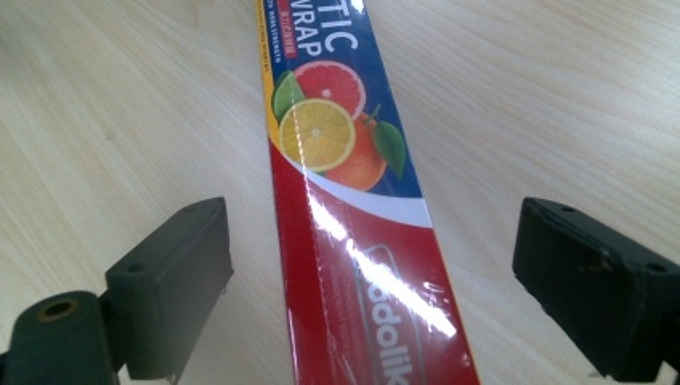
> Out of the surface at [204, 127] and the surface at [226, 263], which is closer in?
The surface at [226, 263].
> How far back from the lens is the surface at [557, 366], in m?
0.138 metres.
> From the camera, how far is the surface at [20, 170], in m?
0.196 metres.
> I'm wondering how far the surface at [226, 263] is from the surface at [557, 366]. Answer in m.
0.135 metres.
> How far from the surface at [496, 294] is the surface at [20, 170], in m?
0.259 metres.
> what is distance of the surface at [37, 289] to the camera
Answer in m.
0.167 metres.
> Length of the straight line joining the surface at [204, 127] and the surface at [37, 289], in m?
0.113 metres.
